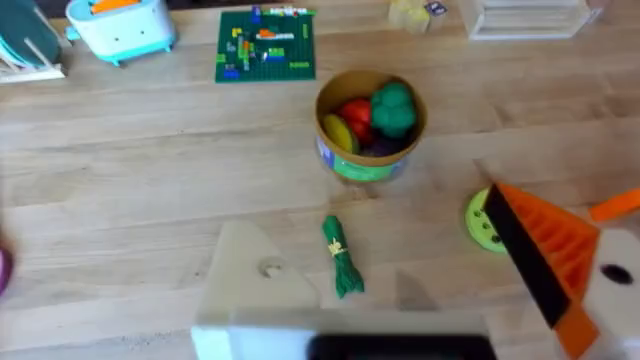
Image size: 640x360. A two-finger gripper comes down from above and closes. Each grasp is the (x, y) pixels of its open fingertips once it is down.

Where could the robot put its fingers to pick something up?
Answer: [[323, 261], [356, 253]]

